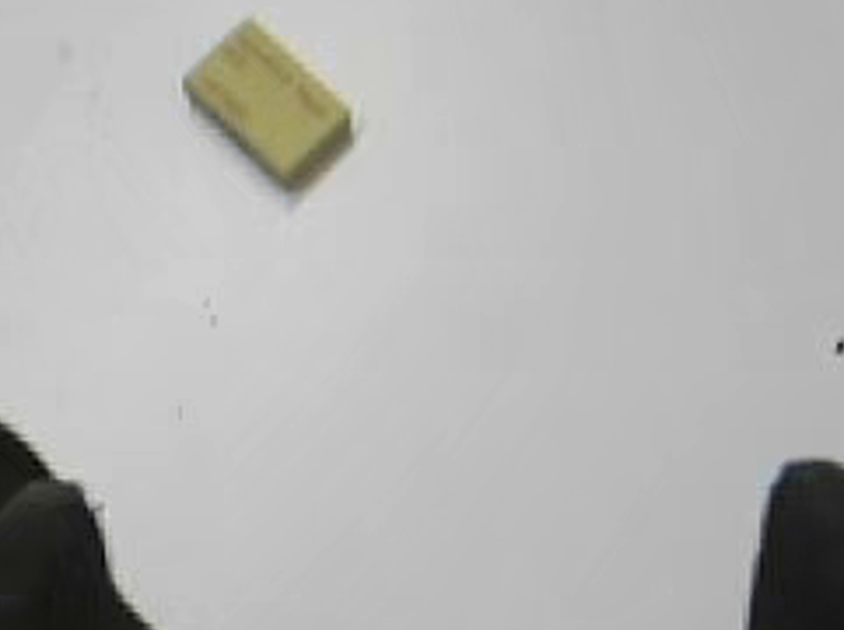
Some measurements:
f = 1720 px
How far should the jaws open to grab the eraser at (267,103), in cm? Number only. 2.3
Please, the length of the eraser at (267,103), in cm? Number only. 3.6
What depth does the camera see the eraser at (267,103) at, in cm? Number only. 36.8
